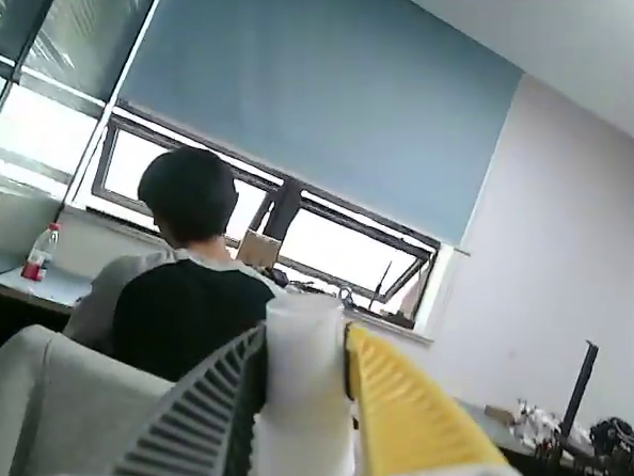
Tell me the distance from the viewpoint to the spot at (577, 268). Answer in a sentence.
The spot at (577, 268) appears at a camera distance of 2.34 m.
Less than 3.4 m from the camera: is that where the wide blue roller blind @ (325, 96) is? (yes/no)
yes
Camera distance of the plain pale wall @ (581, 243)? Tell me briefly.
The depth of the plain pale wall @ (581, 243) is 2.35 m.
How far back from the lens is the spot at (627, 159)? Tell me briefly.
The depth of the spot at (627, 159) is 2.41 m.
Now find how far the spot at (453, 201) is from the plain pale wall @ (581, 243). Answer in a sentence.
Measured in 3D, the distance from the plain pale wall @ (581, 243) to the spot at (453, 201) is 0.75 m.
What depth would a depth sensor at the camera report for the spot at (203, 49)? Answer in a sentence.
The camera sees the spot at (203, 49) at a depth of 1.80 m.
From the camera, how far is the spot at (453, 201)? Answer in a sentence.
Relative to the camera, the spot at (453, 201) sits at a depth of 2.12 m.
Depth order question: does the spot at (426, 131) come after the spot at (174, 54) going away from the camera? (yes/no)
yes
